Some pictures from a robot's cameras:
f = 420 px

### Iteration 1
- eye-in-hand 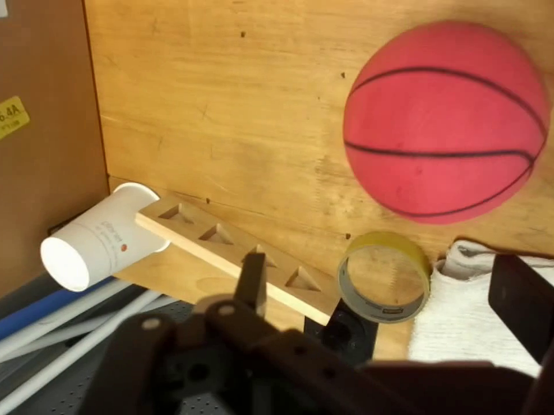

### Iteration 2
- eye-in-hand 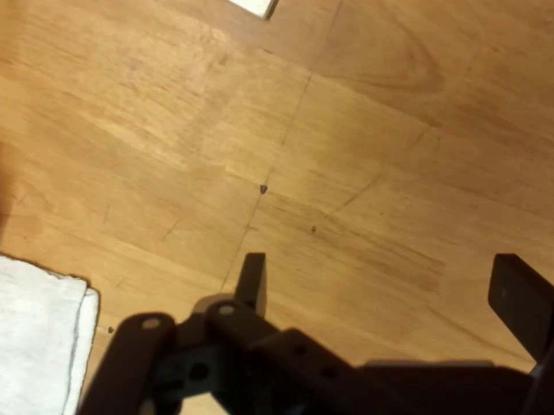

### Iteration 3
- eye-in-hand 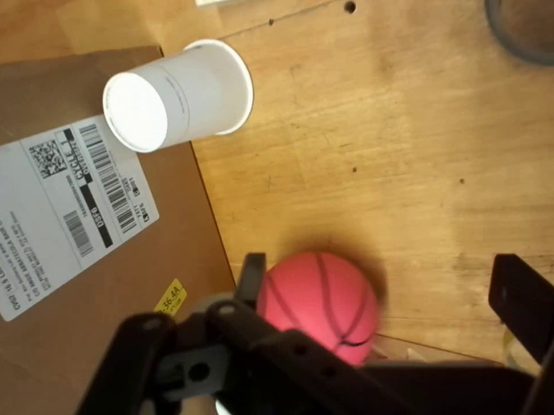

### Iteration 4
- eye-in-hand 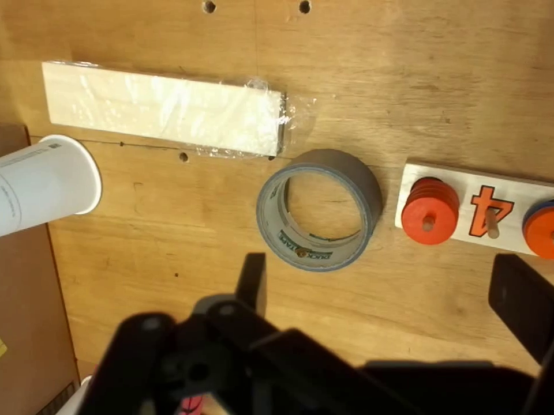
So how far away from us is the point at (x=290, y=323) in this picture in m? 0.432 m
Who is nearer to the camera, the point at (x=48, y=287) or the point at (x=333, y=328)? The point at (x=333, y=328)
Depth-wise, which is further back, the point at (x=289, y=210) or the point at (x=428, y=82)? The point at (x=289, y=210)
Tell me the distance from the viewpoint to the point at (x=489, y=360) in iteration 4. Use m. 0.355 m
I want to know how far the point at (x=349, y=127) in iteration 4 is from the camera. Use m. 0.343 m
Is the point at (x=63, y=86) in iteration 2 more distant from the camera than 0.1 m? Yep
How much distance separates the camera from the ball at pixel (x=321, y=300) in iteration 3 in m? 0.355 m
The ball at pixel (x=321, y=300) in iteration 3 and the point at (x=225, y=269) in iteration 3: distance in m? 0.172 m
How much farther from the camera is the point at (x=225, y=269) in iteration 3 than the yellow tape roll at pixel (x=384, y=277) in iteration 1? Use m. 0.109 m
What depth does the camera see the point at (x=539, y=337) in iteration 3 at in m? 0.125 m
